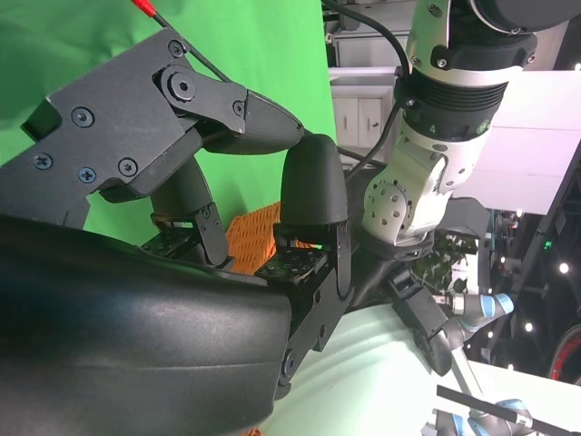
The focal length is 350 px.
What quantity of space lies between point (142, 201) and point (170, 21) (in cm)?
17.0

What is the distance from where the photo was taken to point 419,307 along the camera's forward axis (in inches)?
12.10

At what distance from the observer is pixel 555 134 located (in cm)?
226.9

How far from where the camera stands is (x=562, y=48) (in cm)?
494.9

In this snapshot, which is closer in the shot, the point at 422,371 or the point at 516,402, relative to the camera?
the point at 422,371

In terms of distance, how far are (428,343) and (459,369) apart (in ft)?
5.040

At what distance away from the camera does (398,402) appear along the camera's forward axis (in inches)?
11.32

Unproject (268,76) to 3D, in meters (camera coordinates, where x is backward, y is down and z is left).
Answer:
(-0.519, -0.206, 0.039)

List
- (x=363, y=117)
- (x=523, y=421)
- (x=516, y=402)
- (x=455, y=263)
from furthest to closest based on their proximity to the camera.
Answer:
1. (x=455, y=263)
2. (x=363, y=117)
3. (x=516, y=402)
4. (x=523, y=421)

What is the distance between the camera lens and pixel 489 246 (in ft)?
19.361

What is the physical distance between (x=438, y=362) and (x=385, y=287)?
0.264ft

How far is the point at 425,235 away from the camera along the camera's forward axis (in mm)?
317

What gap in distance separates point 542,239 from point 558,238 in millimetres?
222

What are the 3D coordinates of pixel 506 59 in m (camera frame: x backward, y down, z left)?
(-0.221, -0.099, -0.133)

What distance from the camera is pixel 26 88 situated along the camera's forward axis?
0.737ft

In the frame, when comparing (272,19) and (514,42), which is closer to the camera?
(514,42)

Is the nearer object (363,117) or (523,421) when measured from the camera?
(523,421)

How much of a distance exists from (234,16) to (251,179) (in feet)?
0.681

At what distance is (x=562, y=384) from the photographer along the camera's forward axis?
5.810ft

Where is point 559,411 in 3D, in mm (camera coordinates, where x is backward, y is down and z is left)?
(-1686, 934, -1273)

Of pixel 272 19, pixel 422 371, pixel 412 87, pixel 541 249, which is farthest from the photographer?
pixel 541 249

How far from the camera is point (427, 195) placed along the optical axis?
27.9cm

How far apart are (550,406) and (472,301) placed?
999mm
